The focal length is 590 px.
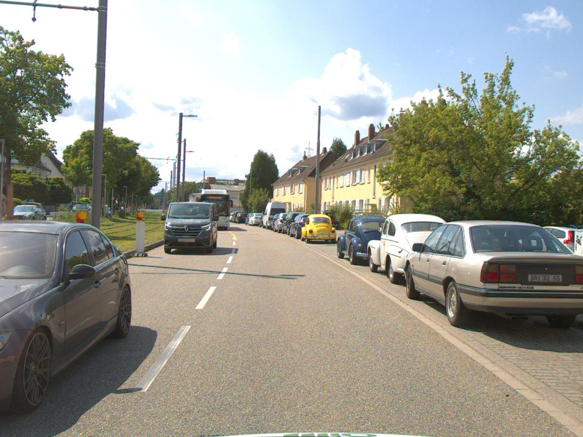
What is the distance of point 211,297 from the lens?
35.9 ft

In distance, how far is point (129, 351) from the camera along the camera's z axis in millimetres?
6616

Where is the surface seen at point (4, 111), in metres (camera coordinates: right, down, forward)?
(-15.32, -5.44, 31.57)

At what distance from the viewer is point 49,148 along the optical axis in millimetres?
40076

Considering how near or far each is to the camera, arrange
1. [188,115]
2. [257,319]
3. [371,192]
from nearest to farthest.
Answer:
[257,319] < [188,115] < [371,192]

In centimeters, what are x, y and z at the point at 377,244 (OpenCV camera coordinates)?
(226, 66, 1539)

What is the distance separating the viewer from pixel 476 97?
36.5m

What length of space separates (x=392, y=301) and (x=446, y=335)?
2929mm

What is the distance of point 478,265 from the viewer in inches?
295

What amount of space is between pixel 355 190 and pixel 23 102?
33833 mm

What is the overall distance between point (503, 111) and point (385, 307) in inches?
1036

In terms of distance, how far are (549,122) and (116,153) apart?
51.1m

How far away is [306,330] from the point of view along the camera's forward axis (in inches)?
310

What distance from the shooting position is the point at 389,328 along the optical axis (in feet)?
26.5

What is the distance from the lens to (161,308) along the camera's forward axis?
963 centimetres

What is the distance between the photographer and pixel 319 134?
2069 inches

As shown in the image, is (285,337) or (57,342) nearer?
(57,342)

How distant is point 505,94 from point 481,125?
255 centimetres

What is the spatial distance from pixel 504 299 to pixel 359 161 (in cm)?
5030

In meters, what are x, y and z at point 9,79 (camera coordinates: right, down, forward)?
(-15.81, -7.46, 33.19)

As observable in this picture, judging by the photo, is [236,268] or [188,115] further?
[188,115]

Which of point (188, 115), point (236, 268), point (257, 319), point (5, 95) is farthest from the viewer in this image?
point (188, 115)
